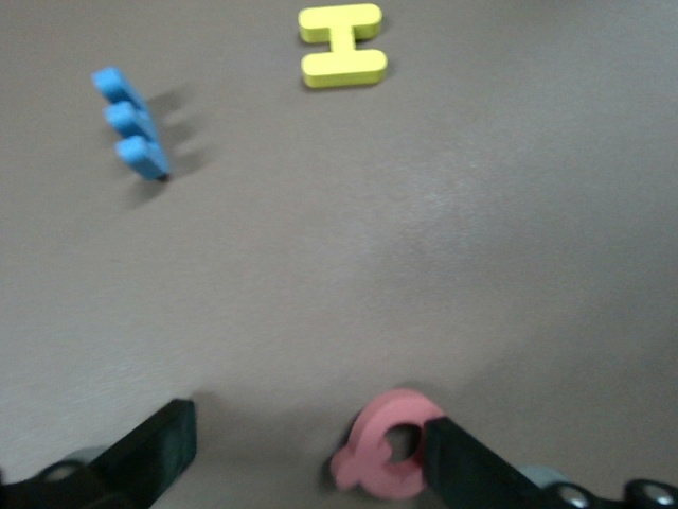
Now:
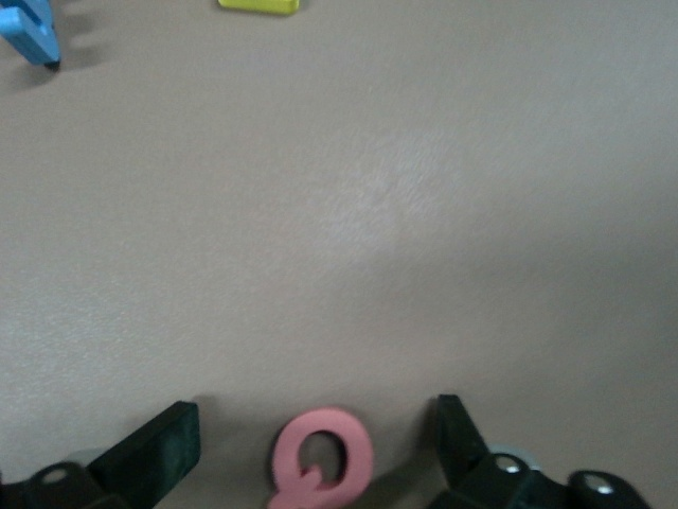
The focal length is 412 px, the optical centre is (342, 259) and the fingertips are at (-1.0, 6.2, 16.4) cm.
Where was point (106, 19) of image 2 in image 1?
[203, 123]
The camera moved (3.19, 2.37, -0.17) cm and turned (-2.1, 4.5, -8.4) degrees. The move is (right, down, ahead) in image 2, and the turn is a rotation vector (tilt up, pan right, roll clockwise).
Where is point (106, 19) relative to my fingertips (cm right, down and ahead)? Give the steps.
In image 1: (203, 123)
Lens distortion: small
Corrected for the turn = (203, 123) rotated by (2.1, -4.5, 8.4) degrees = (187, 80)
Disparity in x = 187 - 106 = 81 px
Pixels from centre = 187 - 342 = -155 px
Depth = (focal length · move right - pixels from centre · move ahead) / disparity = (412 · 3.19 - (-155) · (-0.17)) / 81 = (1314.28 - 26.35) / 81 = 1287.93 / 81 = 15.9 cm
Right of the camera ≈ -9.3 cm
Down from the camera ≈ -9.4 cm
From the fingertips = (right, down, depth) - fingertips = (-9.3, -9.4, 15.9) - (-1.0, 6.2, 16.4) = (-8.3, -15.6, -0.5) cm
Between the fingers? no
